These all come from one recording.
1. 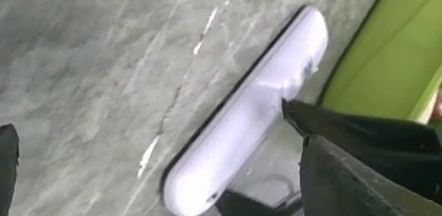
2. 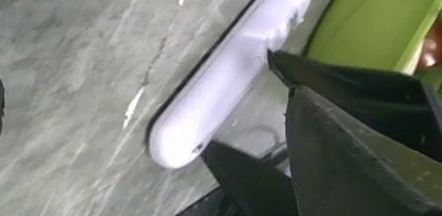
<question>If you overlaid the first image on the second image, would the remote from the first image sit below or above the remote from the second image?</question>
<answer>Below</answer>
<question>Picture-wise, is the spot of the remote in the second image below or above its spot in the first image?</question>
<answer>Above</answer>
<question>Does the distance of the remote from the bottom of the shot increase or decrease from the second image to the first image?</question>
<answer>Decrease</answer>
